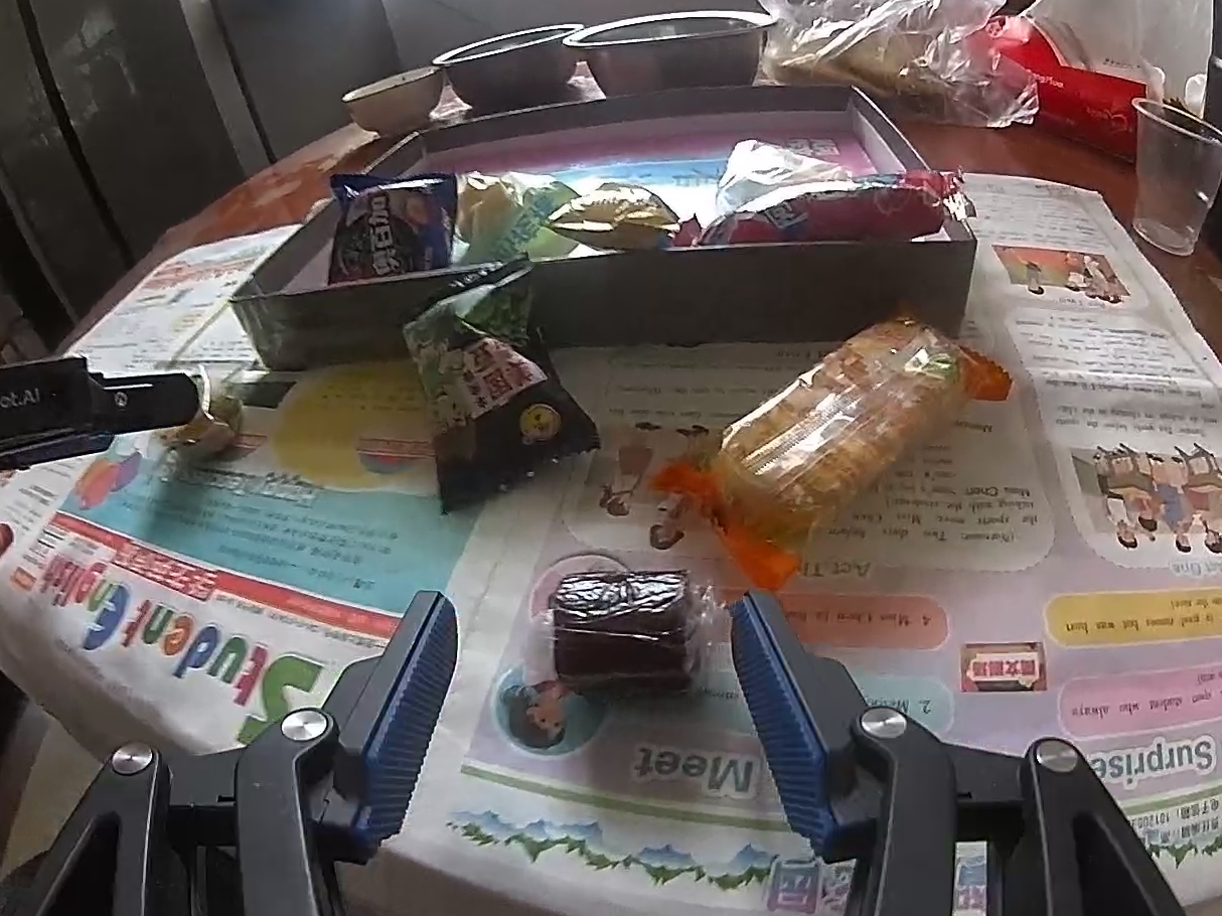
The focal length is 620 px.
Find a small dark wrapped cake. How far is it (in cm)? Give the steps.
Location: (624, 631)
Opposite edges: (553, 629), (698, 628)
Span in pixels = sqrt((698 - 553)^2 + (629 - 628)^2) = 145 px
Real span: about 2.9 cm
Distance = focal length * real span / span in pixels = 620 * 2.9 / 145 = 12.4 cm
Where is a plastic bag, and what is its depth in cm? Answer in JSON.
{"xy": [889, 2], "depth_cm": 28.7}
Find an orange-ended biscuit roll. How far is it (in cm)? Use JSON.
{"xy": [849, 440], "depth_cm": 14.3}
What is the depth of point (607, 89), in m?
0.429
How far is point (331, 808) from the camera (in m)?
0.065
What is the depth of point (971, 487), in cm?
15.1
